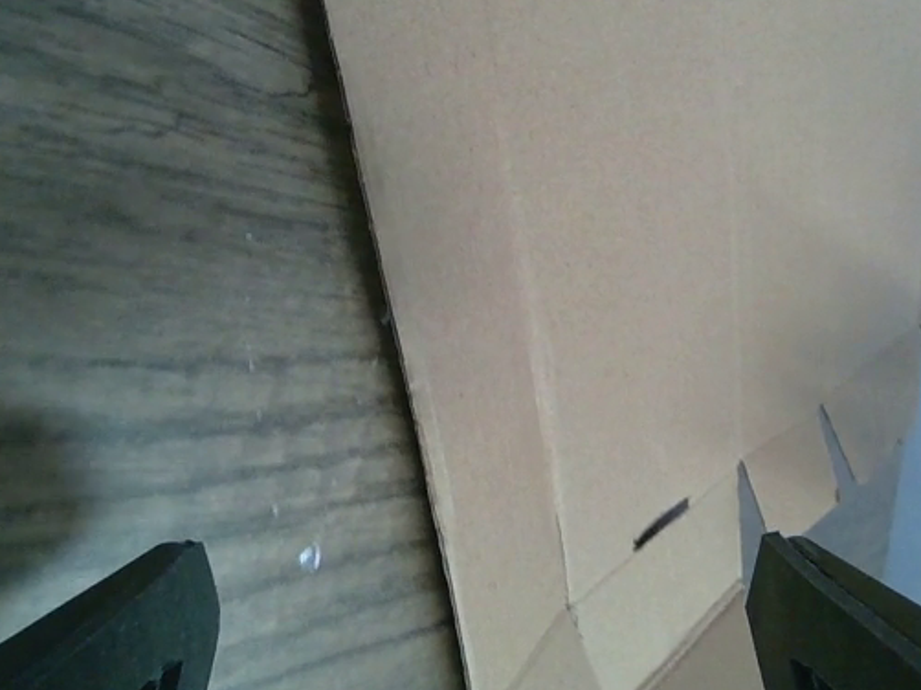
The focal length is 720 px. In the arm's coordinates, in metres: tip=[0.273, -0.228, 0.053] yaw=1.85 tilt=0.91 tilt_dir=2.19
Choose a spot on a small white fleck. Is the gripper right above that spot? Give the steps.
Small white fleck: at (310, 556)
Spot straight below the gripper: (269, 492)
Gap right in the image ~ 0.008 m
Gap up in the image ~ -0.016 m
Image right, in the arm's axes = (cos(yaw), sin(yaw)) = (cos(1.85), sin(1.85)) = (-0.276, 0.961)
Image up, in the arm's axes = (-sin(yaw), cos(yaw)) = (-0.961, -0.276)
Move = gap right * image right + gap up * image up = 0.008 * (-0.276, 0.961) + (-0.016) * (-0.961, -0.276) = (0.013, 0.012) m
Goal = tip + move = (0.273, -0.228) + (0.013, 0.012) = (0.286, -0.216) m
Distance to move = sqrt(0.013**2 + 0.012**2) = 0.018 m
Lined up (within 0.02 m)? 0.018 < 0.02, so yes
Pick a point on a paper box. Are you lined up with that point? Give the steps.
Paper box: at (688, 125)
Spot straight below the gripper: (269, 492)
Gap right in the image ~ 0.149 m
Gap up in the image ~ 0.072 m
Image right, in the arm's axes = (cos(yaw), sin(yaw)) = (cos(1.85), sin(1.85)) = (-0.276, 0.961)
Image up, in the arm's axes = (-sin(yaw), cos(yaw)) = (-0.961, -0.276)
Move = gap right * image right + gap up * image up = 0.149 * (-0.276, 0.961) + 0.072 * (-0.961, -0.276) = (-0.110, 0.123) m
Goal = tip + move = (0.273, -0.228) + (-0.110, 0.123) = (0.163, -0.105) m
Distance to move = sqrt((-0.110)**2 + 0.123**2) = 0.165 m
Lined up (within 0.02 m)? 0.165 >= 0.02, so no
